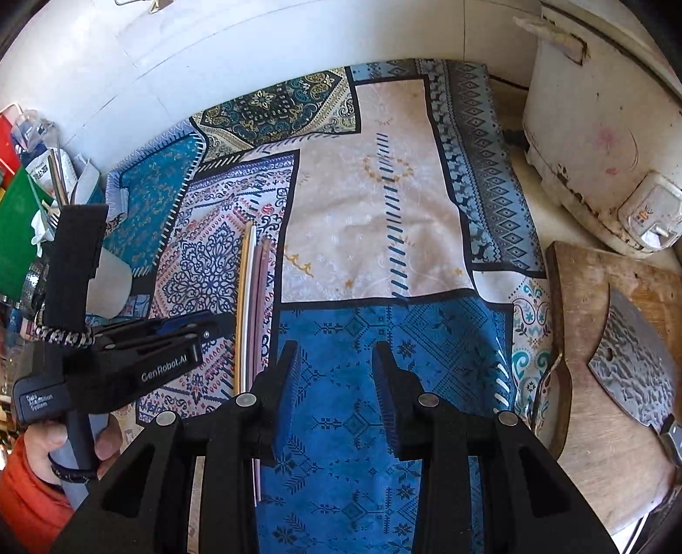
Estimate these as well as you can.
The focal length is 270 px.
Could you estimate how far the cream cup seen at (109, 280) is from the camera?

24.0 cm

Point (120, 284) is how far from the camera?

25.8 cm

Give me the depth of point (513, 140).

22.9 cm

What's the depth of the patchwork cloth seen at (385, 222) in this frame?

24.0 cm

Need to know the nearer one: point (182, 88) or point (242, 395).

Point (242, 395)

